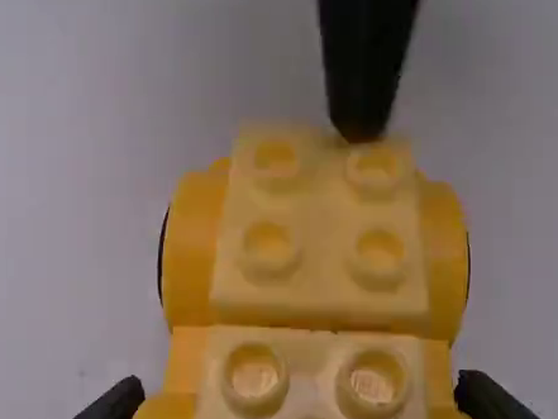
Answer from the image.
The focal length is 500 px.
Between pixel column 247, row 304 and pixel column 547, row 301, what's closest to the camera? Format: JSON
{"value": "pixel column 247, row 304"}
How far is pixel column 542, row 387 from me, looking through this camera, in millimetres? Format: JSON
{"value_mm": 103}
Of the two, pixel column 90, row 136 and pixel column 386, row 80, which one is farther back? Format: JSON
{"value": "pixel column 90, row 136"}
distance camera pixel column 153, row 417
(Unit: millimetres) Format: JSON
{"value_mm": 68}
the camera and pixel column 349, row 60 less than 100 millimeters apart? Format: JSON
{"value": true}
